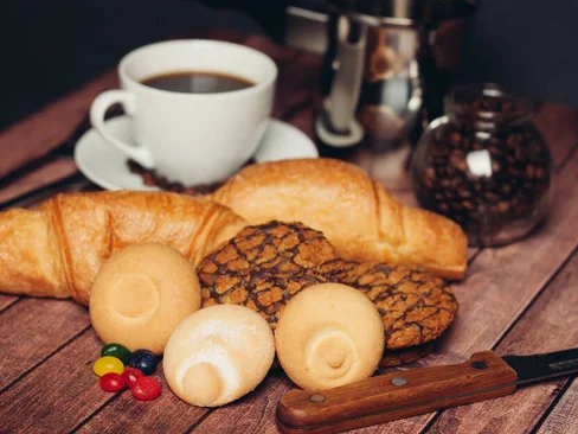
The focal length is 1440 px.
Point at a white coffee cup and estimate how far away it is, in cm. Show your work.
Pixel: (192, 115)
Edge pixels: (92, 120), (273, 101)
Size in pixels = √((273 - 92)² + (120 - 101)²) = 182 px
True size ≈ 10.3 cm
Depth = focal length × true size / size in pixels = 1440 × 10.3 / 182 = 81.5 cm
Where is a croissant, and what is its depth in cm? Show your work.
Pixel: (347, 214)
Edge pixels: (231, 178), (466, 251)
Size in pixels = √((466 - 231)² + (251 - 178)²) = 246 px
True size ≈ 13.2 cm
Depth = focal length × true size / size in pixels = 1440 × 13.2 / 246 = 77.3 cm
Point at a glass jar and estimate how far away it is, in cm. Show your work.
Pixel: (485, 165)
Edge pixels: (463, 85), (506, 243)
Size in pixels = √((506 - 463)² + (243 - 85)²) = 164 px
True size ≈ 9.1 cm
Depth = focal length × true size / size in pixels = 1440 × 9.1 / 164 = 79.9 cm
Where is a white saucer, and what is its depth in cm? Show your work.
Pixel: (122, 178)
Edge pixels: (75, 159), (312, 142)
Size in pixels = √((312 - 75)² + (159 - 142)²) = 238 px
True size ≈ 14.0 cm
Depth = focal length × true size / size in pixels = 1440 × 14.0 / 238 = 84.7 cm
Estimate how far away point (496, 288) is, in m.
0.781
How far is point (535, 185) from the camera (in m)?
0.808
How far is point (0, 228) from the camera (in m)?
0.732
